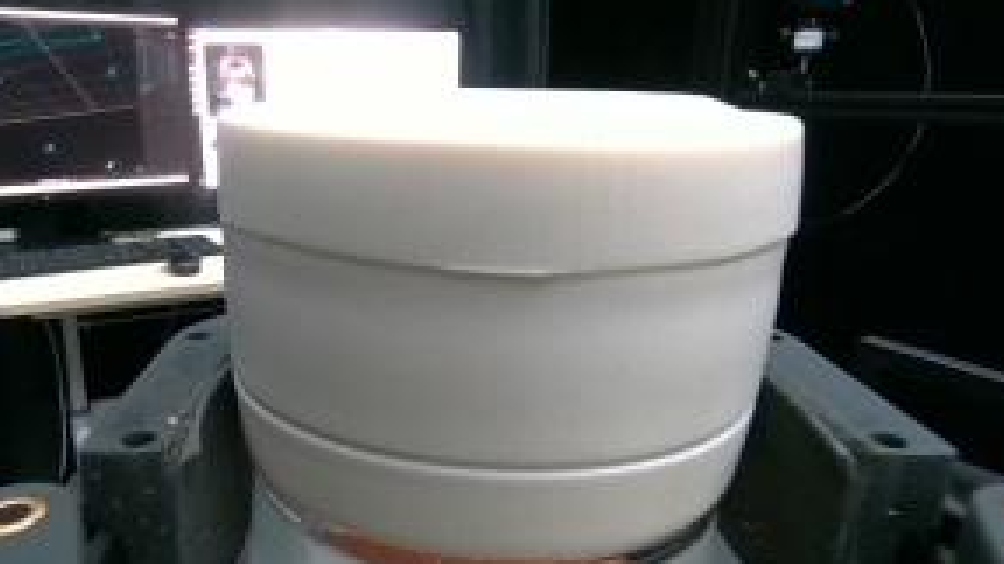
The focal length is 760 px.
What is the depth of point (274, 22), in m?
1.675
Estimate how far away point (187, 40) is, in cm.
153.3
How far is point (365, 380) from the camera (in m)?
0.065
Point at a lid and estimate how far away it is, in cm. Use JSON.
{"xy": [508, 180], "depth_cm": 5.7}
